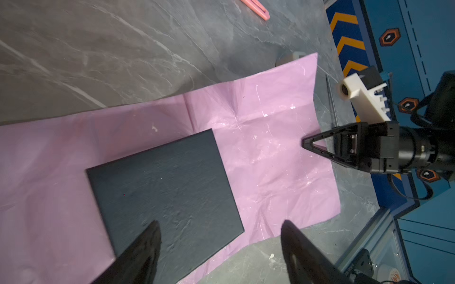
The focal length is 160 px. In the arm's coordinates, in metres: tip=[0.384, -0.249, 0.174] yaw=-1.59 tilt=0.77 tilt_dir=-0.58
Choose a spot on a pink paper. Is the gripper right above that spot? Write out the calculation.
Pink paper: at (258, 110)
Spot straight below the gripper: (181, 202)
Gap right in the image: about 0.139 m
Gap up in the image: about 0.128 m
Image right, in the arm's axes = (cos(yaw), sin(yaw)) = (cos(-1.59), sin(-1.59)) = (-0.019, -1.000)
Image up, in the arm's axes = (-sin(yaw), cos(yaw)) = (1.000, -0.019)
Move = gap right * image right + gap up * image up = 0.139 * (-0.019, -1.000) + 0.128 * (1.000, -0.019) = (0.125, -0.141) m
New position = tip + move = (0.384, -0.249) + (0.125, -0.141) = (0.509, -0.390) m
Length of the move = sqrt(0.125^2 + (-0.141)^2) = 0.188 m
Lined up (within 0.02 m)? 0.188 >= 0.02, so no
